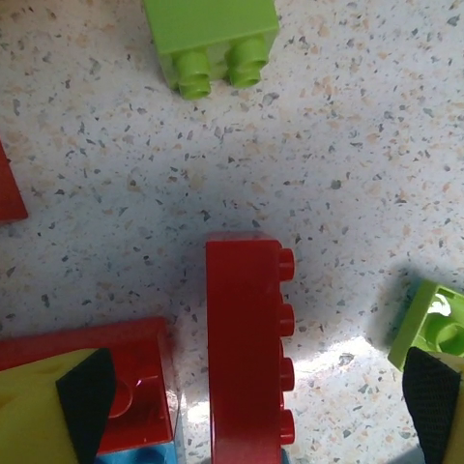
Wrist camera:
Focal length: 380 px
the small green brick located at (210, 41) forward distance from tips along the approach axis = 36 mm
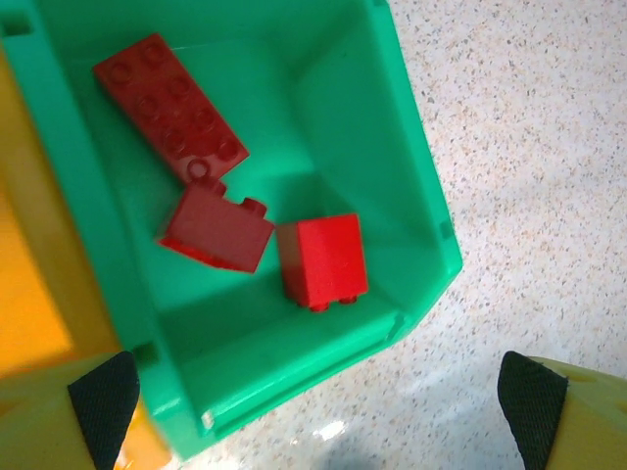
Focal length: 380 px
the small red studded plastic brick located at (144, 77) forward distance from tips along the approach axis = 100 mm
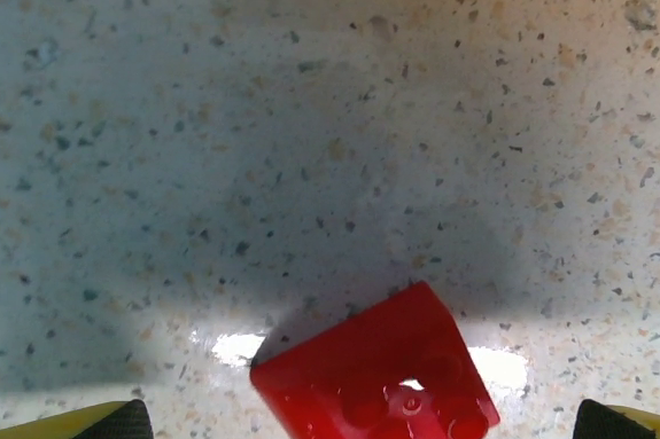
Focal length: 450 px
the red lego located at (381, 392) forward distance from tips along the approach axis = 5 mm
